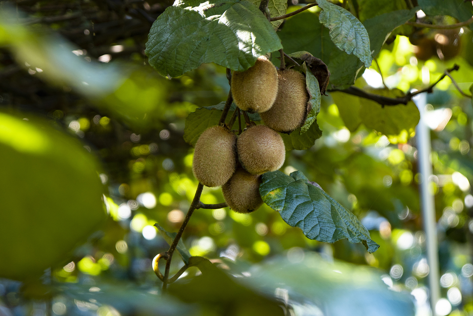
(1) Could you estimate how far the green leaf near (209, 31) is from the camera? (in millimetres) Answer in JSON.
Solution: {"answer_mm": 586}
(2) Let me check the distance from the green leaf near (209, 31) to the cluster of kiwi fruit near (255, 138). (in millimetres) Answer in JSON.
Solution: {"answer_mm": 103}
(3) Compare the depth of the surface at (219, 283) and the cluster of kiwi fruit near (255, 138); which is closer to the camera? Answer in JSON.
Solution: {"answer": "surface at (219, 283)"}
(4) Say how far the surface at (29, 48) is from the kiwi fruit near (288, 103). (in millimetres) Answer in JSON.
Solution: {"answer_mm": 334}
(5) Checking: how far is the kiwi fruit near (288, 103) from my camera right now? (in millimetres) Answer in JSON.
Solution: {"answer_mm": 606}
(6) Is the surface at (223, 164) nearer to the camera than the surface at (35, 228), or the other way round? Answer in JSON.
Solution: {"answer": "surface at (35, 228)"}
